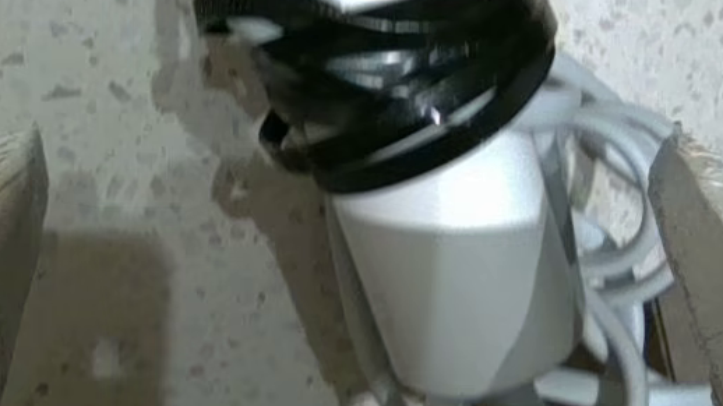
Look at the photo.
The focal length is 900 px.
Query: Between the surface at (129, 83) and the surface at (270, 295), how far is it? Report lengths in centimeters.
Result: Close to 6.2 centimeters.
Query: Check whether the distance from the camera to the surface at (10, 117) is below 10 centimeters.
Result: No
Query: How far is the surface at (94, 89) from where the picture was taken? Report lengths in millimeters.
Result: Looks like 206 millimeters.
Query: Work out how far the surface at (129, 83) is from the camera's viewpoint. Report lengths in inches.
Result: 8.2 inches or so.
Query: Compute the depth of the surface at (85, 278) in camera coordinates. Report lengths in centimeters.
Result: 21.1 centimeters or so.
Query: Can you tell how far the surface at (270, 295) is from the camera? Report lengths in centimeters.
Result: The depth is 22.1 centimeters.
